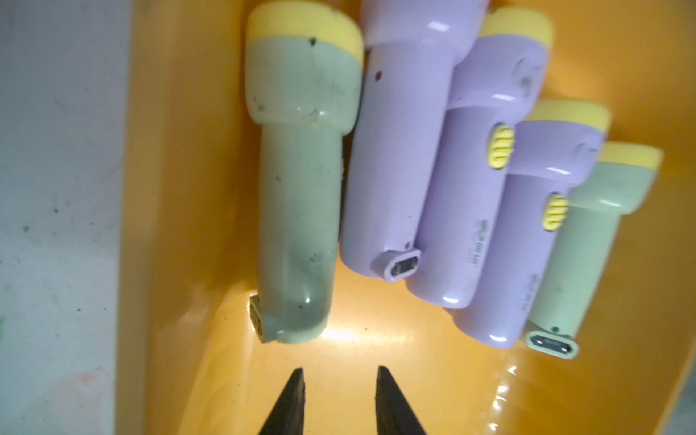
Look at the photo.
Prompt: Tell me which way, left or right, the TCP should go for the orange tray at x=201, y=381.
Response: left

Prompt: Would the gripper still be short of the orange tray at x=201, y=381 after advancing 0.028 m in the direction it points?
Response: no

